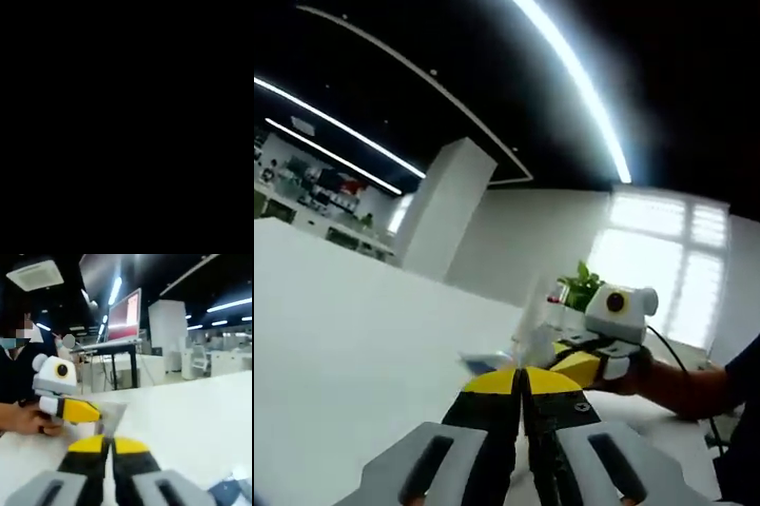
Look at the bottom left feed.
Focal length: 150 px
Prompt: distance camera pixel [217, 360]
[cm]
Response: 245.4 cm

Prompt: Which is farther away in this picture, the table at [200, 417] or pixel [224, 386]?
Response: pixel [224, 386]

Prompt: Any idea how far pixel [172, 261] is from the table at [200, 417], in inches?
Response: 132.9 in

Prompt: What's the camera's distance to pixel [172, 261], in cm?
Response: 226.7 cm

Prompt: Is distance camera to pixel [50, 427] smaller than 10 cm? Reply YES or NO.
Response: NO

